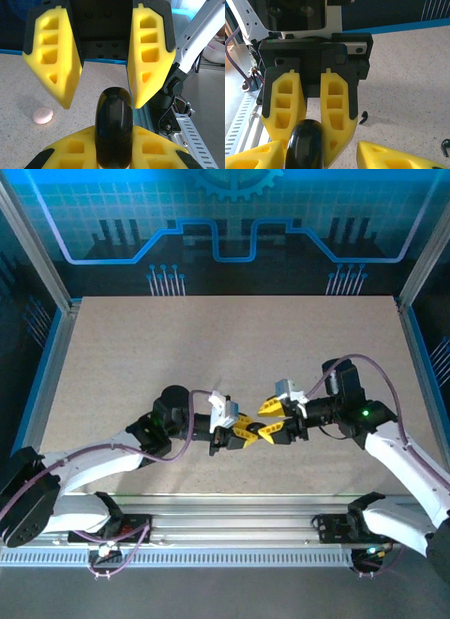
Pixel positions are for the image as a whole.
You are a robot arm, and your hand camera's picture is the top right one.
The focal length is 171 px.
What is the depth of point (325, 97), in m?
0.117
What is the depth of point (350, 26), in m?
0.739
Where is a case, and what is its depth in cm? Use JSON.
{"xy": [304, 153], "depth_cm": 8.3}
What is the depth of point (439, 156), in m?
0.301
